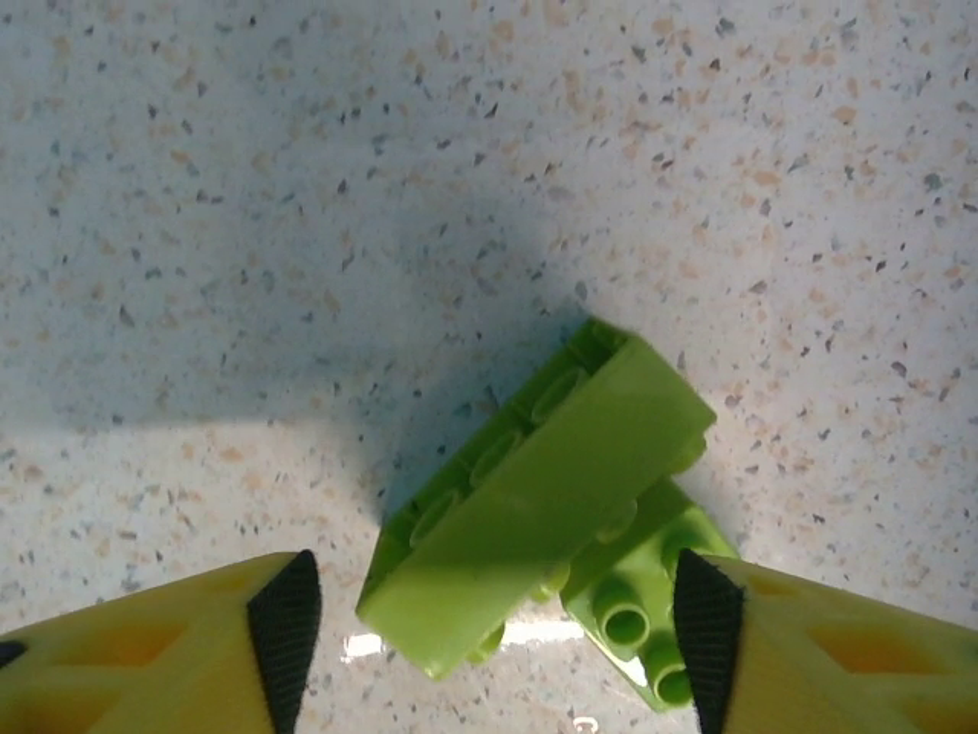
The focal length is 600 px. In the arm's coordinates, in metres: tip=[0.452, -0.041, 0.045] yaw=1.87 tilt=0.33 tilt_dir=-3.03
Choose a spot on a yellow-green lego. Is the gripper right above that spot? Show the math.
Yellow-green lego: pixel (605, 421)
Where the gripper would land: (496, 579)
Gap right in the picture ≈ 0.016 m
Gap up in the picture ≈ 0.025 m
Picture right, in the arm's axes = (cos(yaw), sin(yaw)) = (cos(1.87), sin(1.87)) = (-0.295, 0.956)
Picture up, in the arm's axes = (-sin(yaw), cos(yaw)) = (-0.956, -0.295)
Move = gap right × picture right + gap up × picture up = 0.016 × (-0.295, 0.956) + 0.025 × (-0.956, -0.295) = (-0.029, 0.008) m
Goal = tip + move = (0.452, -0.041) + (-0.029, 0.008) = (0.423, -0.033) m
Length of the move = √((-0.029)² + 0.008²) = 0.030 m
Lined up (within 0.02 m)? 0.030 ≥ 0.02, so no
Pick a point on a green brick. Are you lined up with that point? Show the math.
Green brick: pixel (616, 595)
Where the gripper would land: (496, 579)
Gap right in the picture ≈ 0.022 m
Gap up in the picture ≈ -0.009 m
Picture right, in the arm's axes = (cos(yaw), sin(yaw)) = (cos(1.87), sin(1.87)) = (-0.295, 0.956)
Picture up, in the arm's axes = (-sin(yaw), cos(yaw)) = (-0.956, -0.295)
Move = gap right × picture right + gap up × picture up = 0.022 × (-0.295, 0.956) + (-0.009) × (-0.956, -0.295) = (0.002, 0.024) m
Goal = tip + move = (0.452, -0.041) + (0.002, 0.024) = (0.454, -0.017) m
Length of the move = √(0.002² + 0.024²) = 0.024 m
Lined up (within 0.02 m)? 0.024 ≥ 0.02, so no
